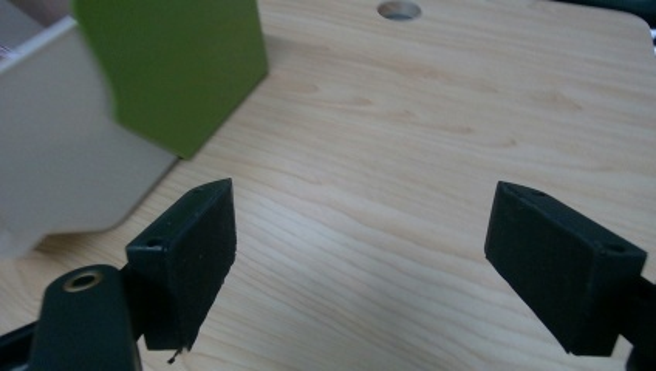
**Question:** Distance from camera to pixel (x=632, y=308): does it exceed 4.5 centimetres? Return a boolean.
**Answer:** true

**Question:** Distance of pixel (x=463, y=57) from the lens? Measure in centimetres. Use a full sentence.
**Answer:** The camera sees pixel (x=463, y=57) at a depth of 32.5 centimetres.

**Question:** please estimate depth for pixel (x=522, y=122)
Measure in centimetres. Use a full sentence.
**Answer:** Pixel (x=522, y=122) is at a depth of 27.0 centimetres.

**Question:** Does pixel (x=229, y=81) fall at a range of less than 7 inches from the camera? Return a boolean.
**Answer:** false

